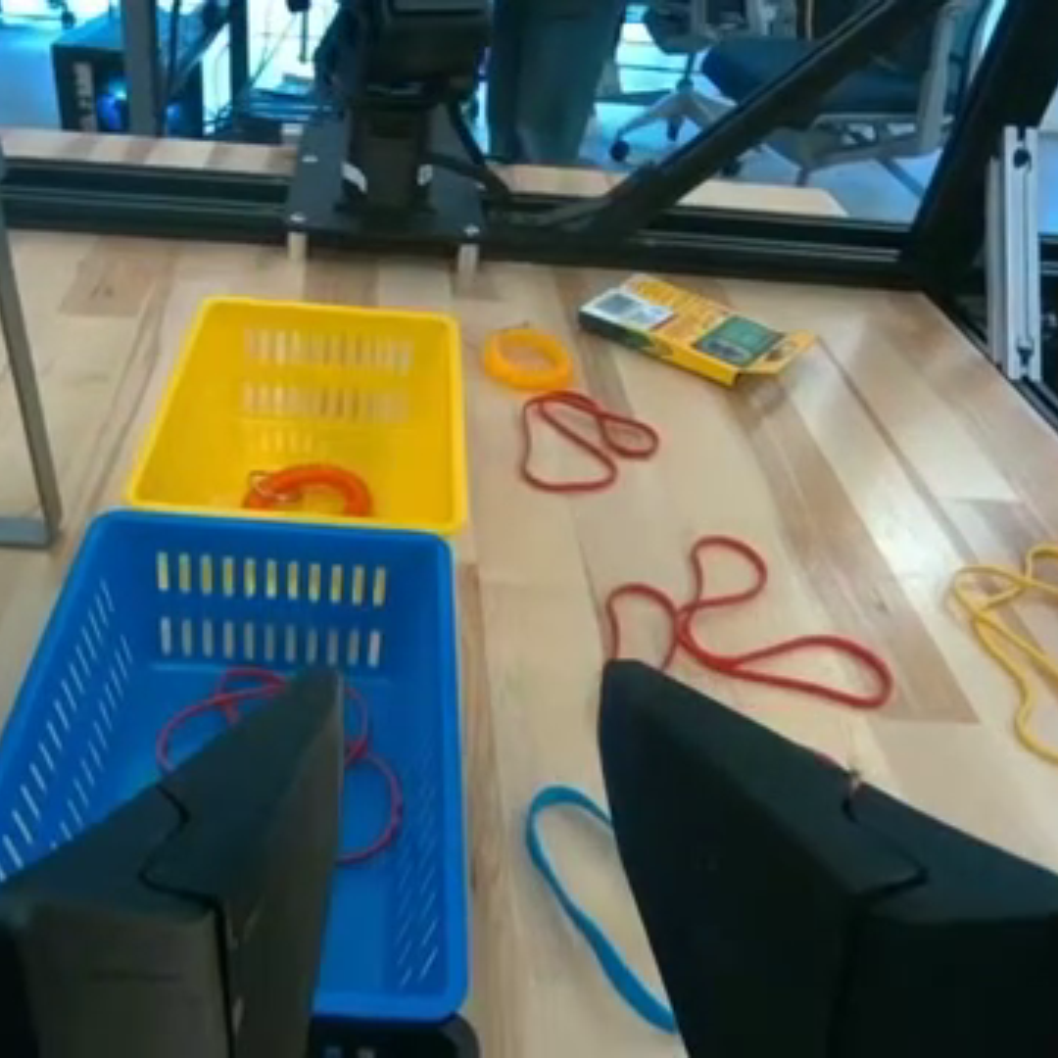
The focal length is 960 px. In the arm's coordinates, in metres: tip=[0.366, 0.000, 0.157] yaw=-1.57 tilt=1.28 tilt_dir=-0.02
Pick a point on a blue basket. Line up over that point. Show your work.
Blue basket: at (198, 598)
Where the gripper would land: below the picture
Offset right in the picture ≈ -0.070 m
Offset up in the picture ≈ 0.164 m
Picture right, in the arm's axes = (cos(yaw), sin(yaw)) = (cos(-1.57), sin(-1.57)) = (0.001, -1.000)
Picture up, in the arm's axes = (-sin(yaw), cos(yaw)) = (1.000, 0.001)
Move = offset right × picture right + offset up × picture up = -0.070 × (0.001, -1.000) + 0.164 × (1.000, 0.001) = (0.164, 0.070) m
Target = tip + move = (0.366, 0.000) + (0.164, 0.070) = (0.530, 0.070) m
Length of the move = √(0.164² + 0.070²) = 0.178 m
Lined up before moving (within 0.02 m)? 0.178 ≥ 0.02, so no
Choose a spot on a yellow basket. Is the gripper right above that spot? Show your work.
Yellow basket: at (310, 383)
Where the gripper would land: below the picture
Offset right in the picture ≈ -0.044 m
Offset up in the picture ≈ 0.316 m
Picture right, in the arm's axes = (cos(yaw), sin(yaw)) = (cos(-1.57), sin(-1.57)) = (0.001, -1.000)
Picture up, in the arm's axes = (-sin(yaw), cos(yaw)) = (1.000, 0.001)
Move = offset right × picture right + offset up × picture up = -0.044 × (0.001, -1.000) + 0.316 × (1.000, 0.001) = (0.316, 0.044) m
Target = tip + move = (0.366, 0.000) + (0.316, 0.044) = (0.682, 0.044) m
Length of the move = √(0.316² + 0.044²) = 0.319 m
Lined up (within 0.02 m)? 0.319 ≥ 0.02, so no
